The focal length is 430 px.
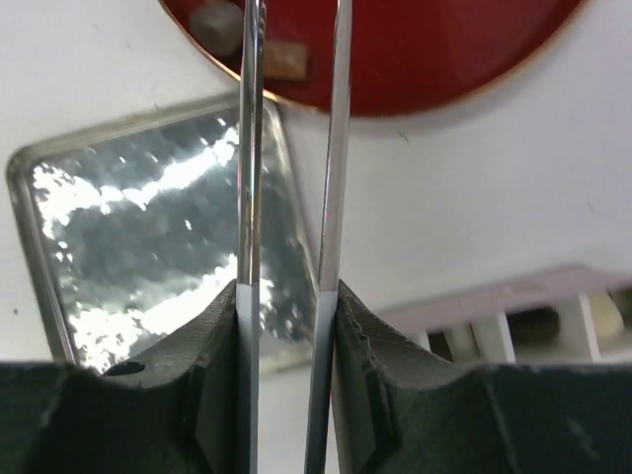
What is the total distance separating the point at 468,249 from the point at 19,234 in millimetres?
304

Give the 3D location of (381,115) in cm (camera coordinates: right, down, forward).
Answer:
(4.1, -7.8, 27.4)

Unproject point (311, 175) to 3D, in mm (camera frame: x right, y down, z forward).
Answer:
(-3, -41, 284)

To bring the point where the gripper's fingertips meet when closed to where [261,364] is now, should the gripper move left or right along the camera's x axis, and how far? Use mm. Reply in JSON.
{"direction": "left", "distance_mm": 27}

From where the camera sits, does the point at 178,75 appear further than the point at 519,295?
Yes

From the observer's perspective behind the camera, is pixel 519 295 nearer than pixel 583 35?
Yes

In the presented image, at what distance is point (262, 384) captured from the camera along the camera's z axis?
0.290m

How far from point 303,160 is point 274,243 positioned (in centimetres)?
5.8

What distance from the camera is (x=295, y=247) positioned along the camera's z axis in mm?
282

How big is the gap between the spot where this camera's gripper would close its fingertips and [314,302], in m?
0.138

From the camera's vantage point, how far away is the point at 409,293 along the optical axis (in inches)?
11.45

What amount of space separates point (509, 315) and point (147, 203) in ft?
0.799

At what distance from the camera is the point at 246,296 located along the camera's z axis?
11.9 cm

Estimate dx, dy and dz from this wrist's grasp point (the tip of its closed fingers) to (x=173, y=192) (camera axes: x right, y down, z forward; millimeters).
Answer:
(-85, -47, 130)

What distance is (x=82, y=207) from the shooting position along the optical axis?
27.8cm

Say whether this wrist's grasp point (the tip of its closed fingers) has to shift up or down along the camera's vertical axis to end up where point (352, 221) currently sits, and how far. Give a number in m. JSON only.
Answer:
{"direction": "up", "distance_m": 0.027}

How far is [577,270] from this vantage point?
0.960ft

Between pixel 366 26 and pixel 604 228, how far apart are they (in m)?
0.206

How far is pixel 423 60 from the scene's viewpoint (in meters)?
0.281

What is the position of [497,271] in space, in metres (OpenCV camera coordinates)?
(0.121, 0.023, 0.292)

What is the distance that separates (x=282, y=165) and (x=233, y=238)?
0.191 ft

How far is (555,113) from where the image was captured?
28.8 centimetres

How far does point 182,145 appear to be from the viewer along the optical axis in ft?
0.913

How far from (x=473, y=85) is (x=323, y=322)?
8.98 inches
